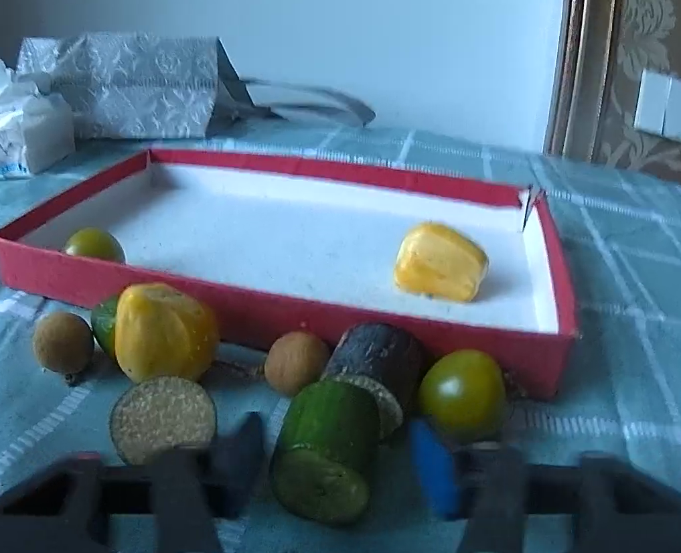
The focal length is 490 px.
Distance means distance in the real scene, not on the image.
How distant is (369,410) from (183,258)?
0.584 ft

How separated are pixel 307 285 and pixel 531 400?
133 millimetres

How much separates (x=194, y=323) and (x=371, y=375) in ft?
0.230

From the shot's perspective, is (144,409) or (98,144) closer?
(144,409)

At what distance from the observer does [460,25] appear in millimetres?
672

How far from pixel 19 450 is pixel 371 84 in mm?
718

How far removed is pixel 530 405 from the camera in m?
0.198

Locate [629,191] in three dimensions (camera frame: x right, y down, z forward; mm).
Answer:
(331, -101, 498)

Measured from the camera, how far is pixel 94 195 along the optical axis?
0.333 m

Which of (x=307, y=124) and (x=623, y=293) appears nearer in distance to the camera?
(x=623, y=293)

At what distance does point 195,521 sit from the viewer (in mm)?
65

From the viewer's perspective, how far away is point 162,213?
35.1 cm

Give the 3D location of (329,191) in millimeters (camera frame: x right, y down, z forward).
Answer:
(-8, -64, 372)

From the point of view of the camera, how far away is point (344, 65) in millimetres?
740

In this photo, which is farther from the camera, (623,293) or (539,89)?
(539,89)

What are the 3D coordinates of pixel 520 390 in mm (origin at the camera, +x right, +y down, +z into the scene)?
(76, 48, 198)

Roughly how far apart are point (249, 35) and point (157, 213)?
530 mm

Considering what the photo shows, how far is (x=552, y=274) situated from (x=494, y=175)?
261 mm

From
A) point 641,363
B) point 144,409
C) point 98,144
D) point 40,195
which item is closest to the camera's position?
point 144,409

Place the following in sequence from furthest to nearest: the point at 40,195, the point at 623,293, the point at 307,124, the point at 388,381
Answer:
1. the point at 307,124
2. the point at 40,195
3. the point at 623,293
4. the point at 388,381

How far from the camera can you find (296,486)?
142 millimetres

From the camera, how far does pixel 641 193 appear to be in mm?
498

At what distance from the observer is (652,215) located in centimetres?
42.9
